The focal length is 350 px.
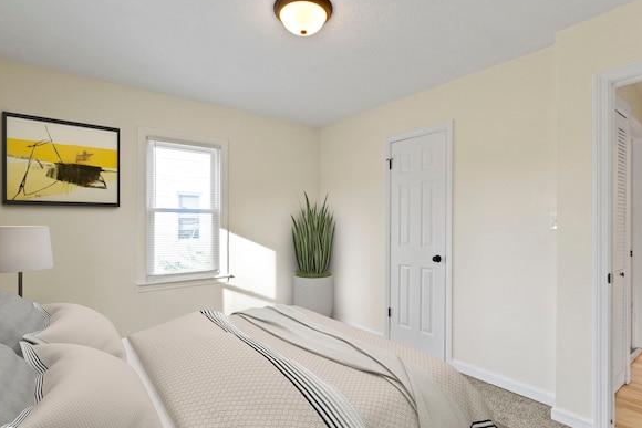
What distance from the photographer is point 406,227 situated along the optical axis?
3442 millimetres

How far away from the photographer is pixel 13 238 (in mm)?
2176

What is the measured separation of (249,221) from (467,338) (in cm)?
250

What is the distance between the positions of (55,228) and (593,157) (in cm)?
393

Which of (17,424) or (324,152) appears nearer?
(17,424)

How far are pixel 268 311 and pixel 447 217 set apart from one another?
1790 millimetres

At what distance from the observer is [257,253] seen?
3.99m

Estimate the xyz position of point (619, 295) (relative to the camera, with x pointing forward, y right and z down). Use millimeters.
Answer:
(2511, 2196, 604)

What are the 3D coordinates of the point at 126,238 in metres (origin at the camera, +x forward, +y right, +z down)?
(3.22, -1.79, 0.23)

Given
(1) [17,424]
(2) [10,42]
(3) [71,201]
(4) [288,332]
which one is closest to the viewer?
(1) [17,424]

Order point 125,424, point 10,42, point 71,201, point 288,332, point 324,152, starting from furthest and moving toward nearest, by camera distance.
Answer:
point 324,152
point 71,201
point 10,42
point 288,332
point 125,424

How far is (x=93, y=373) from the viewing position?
1.04 meters

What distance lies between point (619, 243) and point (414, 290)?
1.62 meters

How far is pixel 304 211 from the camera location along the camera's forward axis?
4360 millimetres

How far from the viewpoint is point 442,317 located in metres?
3.09

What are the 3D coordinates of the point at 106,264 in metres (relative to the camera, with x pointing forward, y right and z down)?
(3.10, -1.91, 0.46)

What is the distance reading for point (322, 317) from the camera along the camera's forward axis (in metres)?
2.18

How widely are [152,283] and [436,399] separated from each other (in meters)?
2.86

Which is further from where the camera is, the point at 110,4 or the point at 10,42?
the point at 10,42

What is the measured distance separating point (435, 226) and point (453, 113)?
101cm

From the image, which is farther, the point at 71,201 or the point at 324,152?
the point at 324,152

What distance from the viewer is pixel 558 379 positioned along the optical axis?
7.17ft

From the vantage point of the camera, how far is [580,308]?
6.87 ft
